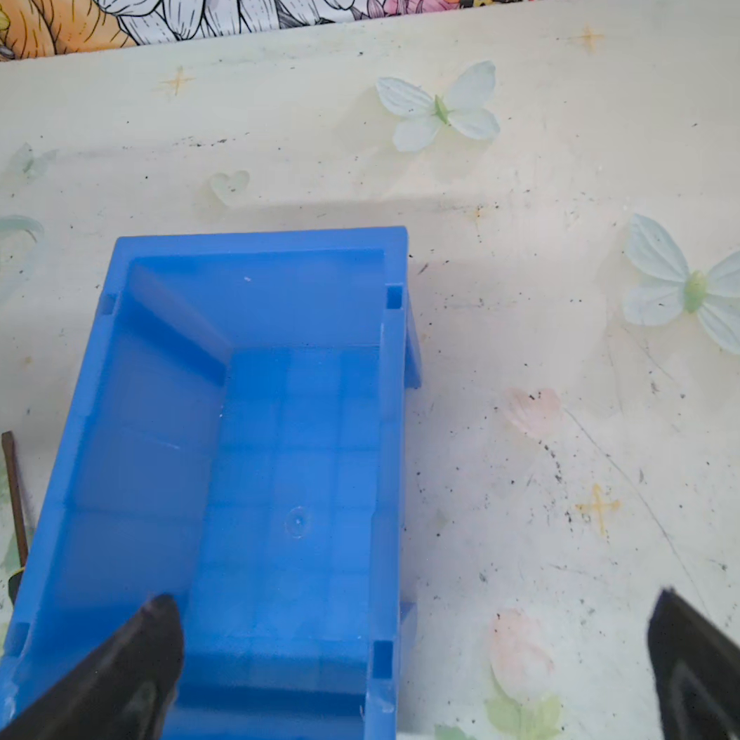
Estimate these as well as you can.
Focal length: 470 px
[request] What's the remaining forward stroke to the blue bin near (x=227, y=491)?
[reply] 0.17 meters more.
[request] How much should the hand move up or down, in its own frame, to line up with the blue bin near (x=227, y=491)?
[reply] Go 0.12 meters down.
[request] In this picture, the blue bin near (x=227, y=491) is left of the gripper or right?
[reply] Should be left.
